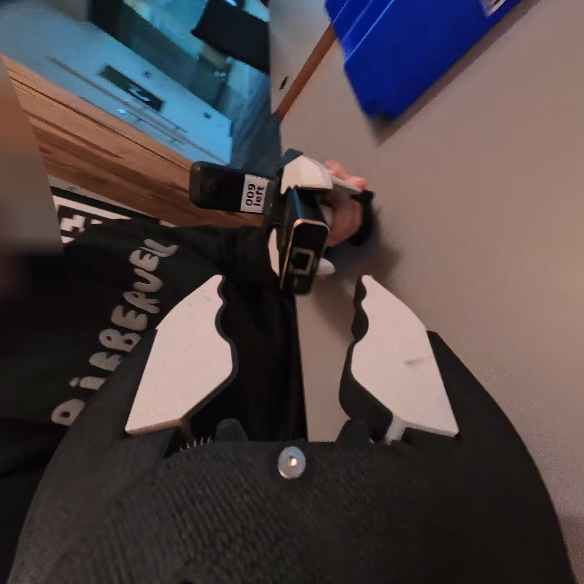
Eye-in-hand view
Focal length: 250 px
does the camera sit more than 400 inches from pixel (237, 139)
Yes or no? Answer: No.
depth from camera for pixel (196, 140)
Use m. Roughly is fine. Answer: About 4.03 metres.
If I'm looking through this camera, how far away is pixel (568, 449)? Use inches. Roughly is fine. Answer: About 5 inches.
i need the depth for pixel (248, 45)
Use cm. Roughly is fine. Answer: About 99 centimetres.
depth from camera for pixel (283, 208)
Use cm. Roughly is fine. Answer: About 25 centimetres.
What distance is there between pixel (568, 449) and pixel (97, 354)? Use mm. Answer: About 435 millimetres.
